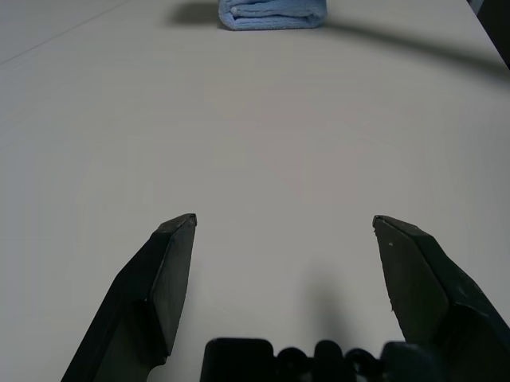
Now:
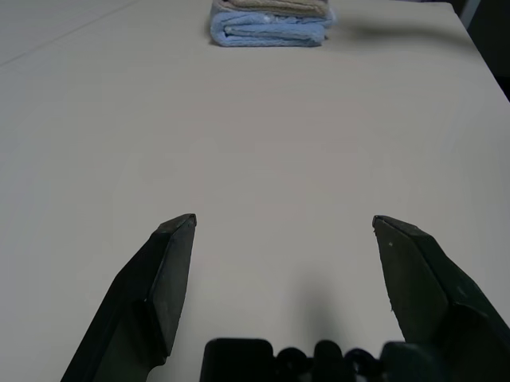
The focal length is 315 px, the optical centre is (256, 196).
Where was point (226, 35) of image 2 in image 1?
[234, 17]
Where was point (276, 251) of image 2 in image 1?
[281, 247]
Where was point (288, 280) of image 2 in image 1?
[293, 277]
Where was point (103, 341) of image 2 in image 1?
on the gripper
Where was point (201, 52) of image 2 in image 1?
[205, 35]
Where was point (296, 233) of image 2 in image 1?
[302, 227]
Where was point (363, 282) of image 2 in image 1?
[372, 279]
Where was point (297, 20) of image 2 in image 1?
out of view
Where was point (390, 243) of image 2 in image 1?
on the gripper
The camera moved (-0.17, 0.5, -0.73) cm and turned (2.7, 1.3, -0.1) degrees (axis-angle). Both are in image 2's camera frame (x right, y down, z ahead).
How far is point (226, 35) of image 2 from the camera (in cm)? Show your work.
In image 1: (234, 17)
Lens distortion: small
Corrected for the turn = (234, 17) rotated by (-2.7, -1.3, 0.1) degrees = (228, 36)
Shift in x = 228 - 226 = 2 px, too small to triangulate
Depth by eye ≈ 46.7 cm
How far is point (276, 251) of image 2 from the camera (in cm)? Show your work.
In image 1: (281, 247)
Lens distortion: small
Corrected for the turn = (281, 247) rotated by (-2.7, -1.3, 0.1) degrees = (274, 262)
Shift in y = 262 - 251 = 11 px
Pixels from centre = 262 - 196 = 66 px
Depth = (focal length × move down - pixels from centre × move ahead) / shift = (315 × 0.5 - 66 × (-0.73)) / 11 = (157.5 - (-48.18)) / 11 = 205.68 / 11 = 18.7 cm
